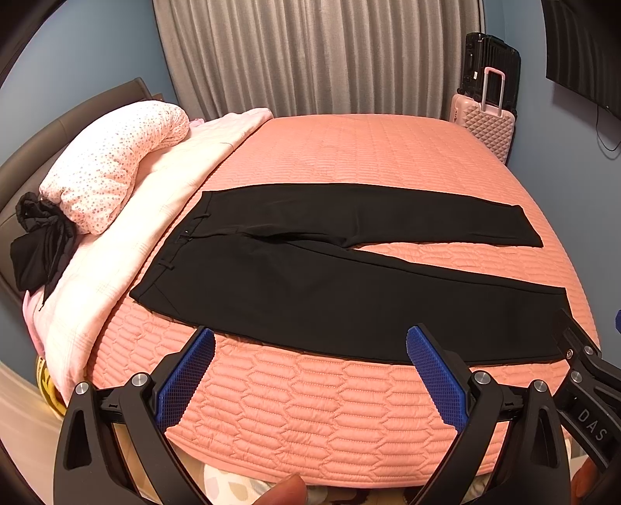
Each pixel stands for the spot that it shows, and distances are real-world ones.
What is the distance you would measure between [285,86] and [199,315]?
1660 millimetres

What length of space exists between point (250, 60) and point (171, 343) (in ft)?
6.041

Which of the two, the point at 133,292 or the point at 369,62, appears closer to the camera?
the point at 133,292

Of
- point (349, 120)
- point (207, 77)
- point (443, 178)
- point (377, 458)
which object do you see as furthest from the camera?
point (207, 77)

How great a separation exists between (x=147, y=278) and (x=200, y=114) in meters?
1.843

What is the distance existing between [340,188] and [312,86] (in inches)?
51.40

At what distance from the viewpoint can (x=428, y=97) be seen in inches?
48.59

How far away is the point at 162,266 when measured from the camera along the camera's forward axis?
460 millimetres

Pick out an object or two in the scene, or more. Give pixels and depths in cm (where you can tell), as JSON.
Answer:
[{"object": "black garment", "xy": [39, 249]}, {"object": "pink dotted pillow", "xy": [112, 162]}, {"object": "pink suitcase", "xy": [485, 124], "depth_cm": 100.6}, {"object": "pink quilted bed", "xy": [348, 156], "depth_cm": 66.1}]

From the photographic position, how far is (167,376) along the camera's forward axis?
0.231 ft

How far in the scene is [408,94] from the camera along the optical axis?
1.267 meters

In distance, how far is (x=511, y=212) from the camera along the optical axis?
0.431 meters

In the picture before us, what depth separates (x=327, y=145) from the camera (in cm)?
73.7

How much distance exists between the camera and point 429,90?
47.16 inches

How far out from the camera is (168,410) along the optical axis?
0.062 metres

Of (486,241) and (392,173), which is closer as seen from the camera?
(486,241)

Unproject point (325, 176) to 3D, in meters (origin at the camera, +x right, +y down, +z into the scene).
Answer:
(0.033, -0.215, 0.579)

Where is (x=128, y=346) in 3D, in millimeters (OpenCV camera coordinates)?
(-349, 161, 335)
